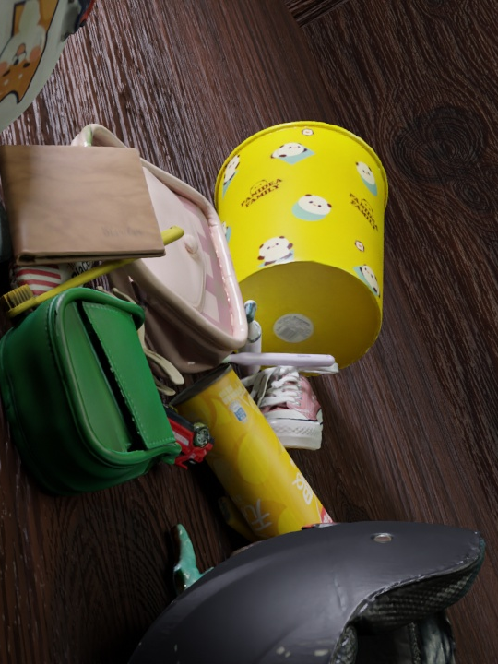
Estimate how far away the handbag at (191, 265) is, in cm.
76.0
